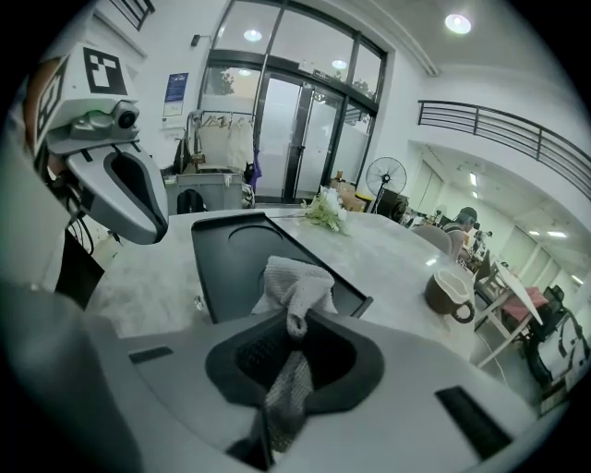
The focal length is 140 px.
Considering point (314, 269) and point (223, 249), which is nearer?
point (314, 269)

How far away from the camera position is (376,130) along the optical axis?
245.1cm

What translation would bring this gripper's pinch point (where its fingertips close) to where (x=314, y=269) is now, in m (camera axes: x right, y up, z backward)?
(0.021, 0.028, -0.010)

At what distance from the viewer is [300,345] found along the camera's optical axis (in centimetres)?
9.2

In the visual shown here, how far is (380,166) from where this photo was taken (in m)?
2.456

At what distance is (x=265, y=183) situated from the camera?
2604 millimetres

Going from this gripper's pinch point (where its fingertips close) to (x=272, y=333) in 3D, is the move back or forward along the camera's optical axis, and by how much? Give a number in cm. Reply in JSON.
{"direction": "back", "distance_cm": 3.2}

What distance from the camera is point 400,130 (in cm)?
237.2

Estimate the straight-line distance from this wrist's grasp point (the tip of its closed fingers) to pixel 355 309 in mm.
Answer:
78

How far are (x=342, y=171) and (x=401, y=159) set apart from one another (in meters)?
1.854

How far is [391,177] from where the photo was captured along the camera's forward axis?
2369 millimetres

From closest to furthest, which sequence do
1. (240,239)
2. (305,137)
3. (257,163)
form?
(240,239)
(257,163)
(305,137)

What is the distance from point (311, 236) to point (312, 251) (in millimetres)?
76

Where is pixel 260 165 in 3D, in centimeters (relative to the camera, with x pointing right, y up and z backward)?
(-68.1, 138.4, -237.5)

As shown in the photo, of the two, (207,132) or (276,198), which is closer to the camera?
(207,132)

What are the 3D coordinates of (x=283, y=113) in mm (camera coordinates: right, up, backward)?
(-255, 2241, -1954)

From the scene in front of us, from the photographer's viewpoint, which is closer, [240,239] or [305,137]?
[240,239]

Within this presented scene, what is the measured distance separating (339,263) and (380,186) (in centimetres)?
299.4

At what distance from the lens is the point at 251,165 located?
191.3 centimetres

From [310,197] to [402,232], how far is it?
270.3cm

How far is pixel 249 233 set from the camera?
22.5cm

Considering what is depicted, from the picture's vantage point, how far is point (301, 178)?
2.811 metres

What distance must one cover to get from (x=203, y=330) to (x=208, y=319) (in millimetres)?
133

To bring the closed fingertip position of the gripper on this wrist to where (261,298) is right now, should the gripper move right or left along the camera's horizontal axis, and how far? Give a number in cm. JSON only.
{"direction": "left", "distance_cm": 2.6}

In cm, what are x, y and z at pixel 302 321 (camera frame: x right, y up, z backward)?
(0.3, -5.7, -9.0)

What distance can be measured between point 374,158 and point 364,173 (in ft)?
1.415

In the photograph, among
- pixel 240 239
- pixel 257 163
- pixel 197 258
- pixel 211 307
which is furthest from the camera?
pixel 257 163
